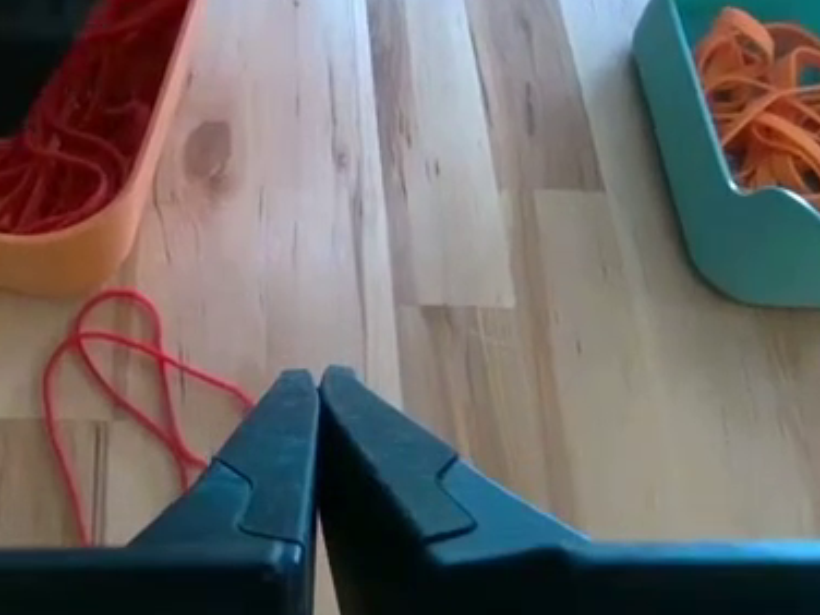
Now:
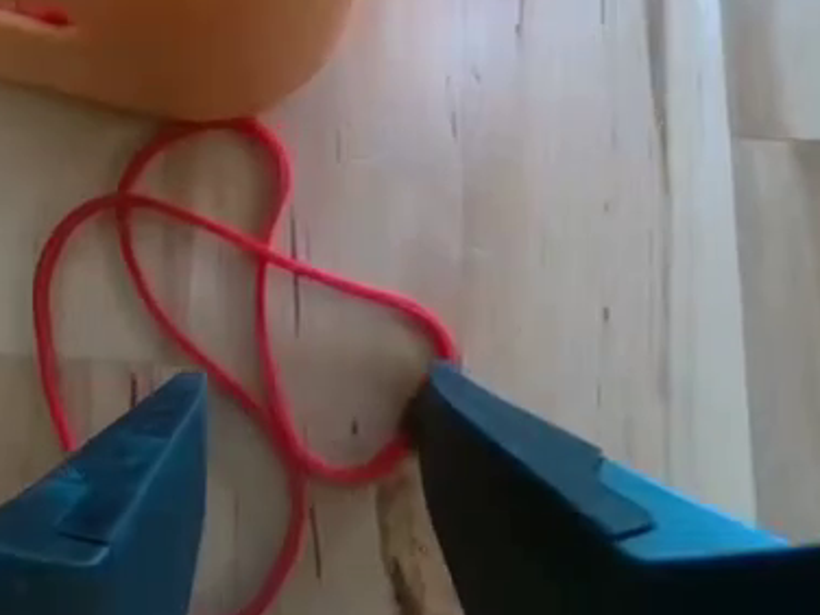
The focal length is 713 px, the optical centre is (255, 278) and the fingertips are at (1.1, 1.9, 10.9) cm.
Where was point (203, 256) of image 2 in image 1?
[133, 364]
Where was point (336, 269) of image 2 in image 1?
[202, 369]
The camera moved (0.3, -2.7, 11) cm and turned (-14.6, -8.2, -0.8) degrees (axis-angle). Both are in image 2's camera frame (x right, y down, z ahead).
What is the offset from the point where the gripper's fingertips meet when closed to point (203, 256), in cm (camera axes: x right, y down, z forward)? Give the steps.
Match in image 1: (133, 364)
Lens distortion: small
Without the rotation = (133, 364) rotated by (14.6, 8.2, 0.8) degrees = (237, 180)
Disparity in y = 180 - 256 = -76 px
Pixels from centre = 180 - 278 = -98 px
Depth = (focal length * move down - pixels from centre * move ahead) / disparity = (713 * (-2.7) - (-98) * 11) / (-76) = (-1925.1 - (-1078)) / (-76) = -847.1 / (-76) = 11.1 cm
Right of the camera = (x - centre x) * depth / focal length = (203 - 255) * 11.1 / 713 = -0.8 cm
Down from the camera = (y - centre y) * depth / focal length = (256 - 278) * 11.1 / 713 = -0.3 cm
Offset = (right, down, depth) - fingertips = (-0.8, -0.3, 11.1) - (1.1, 1.9, 10.9) = (-1.9, -2.2, 0.2) cm
Between the fingers? no
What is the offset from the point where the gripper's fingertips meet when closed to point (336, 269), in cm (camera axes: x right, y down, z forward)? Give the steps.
Match in image 1: (202, 369)
Lens distortion: small
Without the rotation = (202, 369) rotated by (14.6, 8.2, 0.8) degrees = (305, 186)
Disparity in y = 186 - 269 = -83 px
Pixels from centre = 186 - 278 = -92 px
Depth = (focal length * move down - pixels from centre * move ahead) / disparity = (713 * (-2.7) - (-92) * 11) / (-83) = (-1925.1 - (-1012)) / (-83) = -913.1 / (-83) = 11.0 cm
Right of the camera = (x - centre x) * depth / focal length = (336 - 255) * 11.0 / 713 = 1.2 cm
Down from the camera = (y - centre y) * depth / focal length = (269 - 278) * 11.0 / 713 = -0.1 cm
Offset = (right, down, depth) - fingertips = (1.2, -0.1, 11.0) - (1.1, 1.9, 10.9) = (0.1, -2.0, 0.1) cm
Between the fingers? maybe
